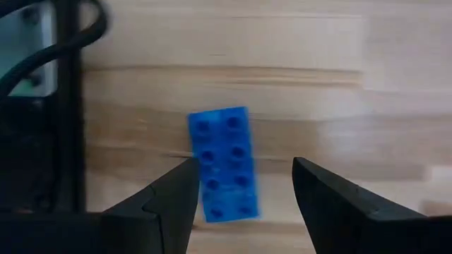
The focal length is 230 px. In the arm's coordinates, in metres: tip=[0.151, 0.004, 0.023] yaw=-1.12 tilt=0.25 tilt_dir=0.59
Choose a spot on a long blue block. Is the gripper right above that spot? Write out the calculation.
Long blue block: at (222, 162)
Spot straight below the gripper: (246, 159)
Error right in the picture ≈ -0.014 m
Error up in the picture ≈ -0.002 m
Picture right, in the arm's axes = (cos(yaw), sin(yaw)) = (cos(-1.12), sin(-1.12)) = (0.436, -0.900)
Picture up, in the arm's axes = (-sin(yaw), cos(yaw)) = (0.900, 0.436)
Move = error right × picture right + error up × picture up = -0.014 × (0.436, -0.900) + (-0.002) × (0.900, 0.436) = (-0.008, 0.012) m
Target = tip + move = (0.151, 0.004) + (-0.008, 0.012) = (0.143, 0.016) m
Distance to move = √((-0.008)² + 0.012²) = 0.014 m
Lined up (within 0.02 m)? 0.014 < 0.02, so yes
